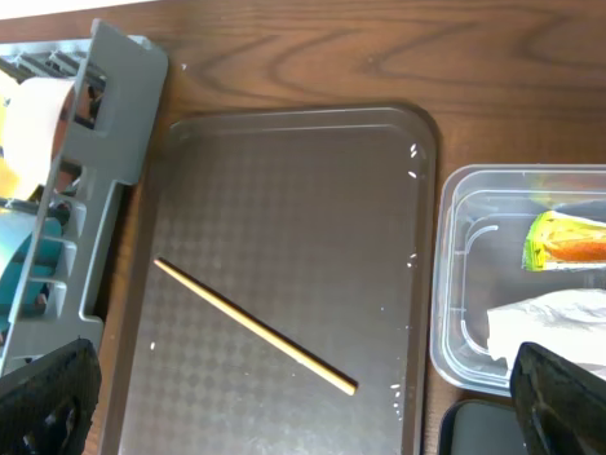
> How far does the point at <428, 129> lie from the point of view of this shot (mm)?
370
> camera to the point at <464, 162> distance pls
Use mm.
355
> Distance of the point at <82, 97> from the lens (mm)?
391
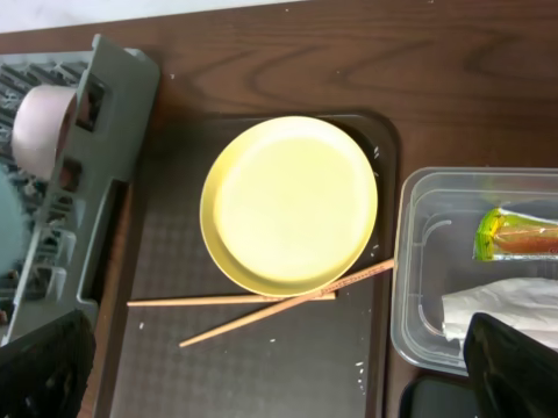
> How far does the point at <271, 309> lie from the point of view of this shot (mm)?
375
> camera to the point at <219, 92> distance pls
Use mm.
458
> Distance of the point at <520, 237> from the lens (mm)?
297
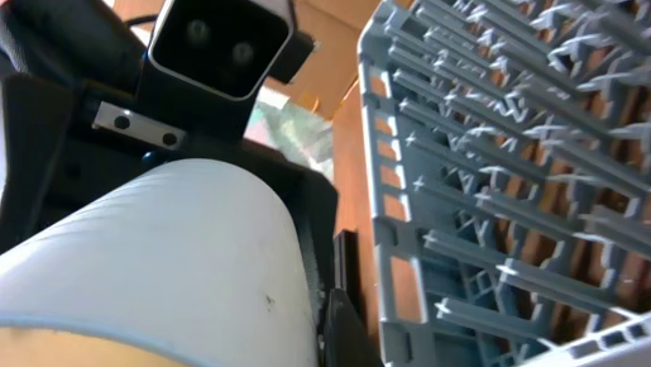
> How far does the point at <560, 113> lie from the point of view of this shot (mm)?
273
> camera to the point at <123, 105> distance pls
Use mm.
164
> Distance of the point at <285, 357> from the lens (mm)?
65
